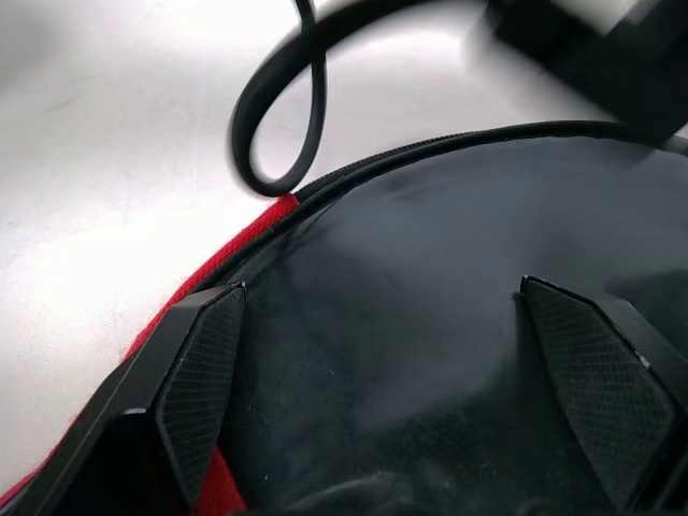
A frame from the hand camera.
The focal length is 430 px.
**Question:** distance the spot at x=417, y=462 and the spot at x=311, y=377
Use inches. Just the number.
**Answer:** 1.1

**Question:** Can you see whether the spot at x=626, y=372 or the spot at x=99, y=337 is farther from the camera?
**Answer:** spot at x=99, y=337

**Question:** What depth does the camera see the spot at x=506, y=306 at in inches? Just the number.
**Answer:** 4.1

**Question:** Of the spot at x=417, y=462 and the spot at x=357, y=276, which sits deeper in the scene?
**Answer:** spot at x=357, y=276

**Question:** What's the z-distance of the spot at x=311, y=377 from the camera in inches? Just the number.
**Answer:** 3.8

